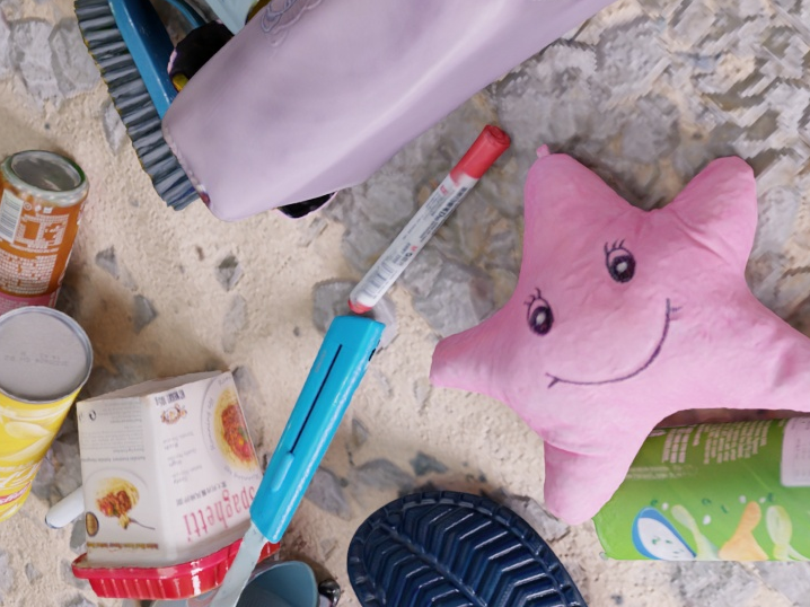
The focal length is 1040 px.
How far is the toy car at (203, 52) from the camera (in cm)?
58.7
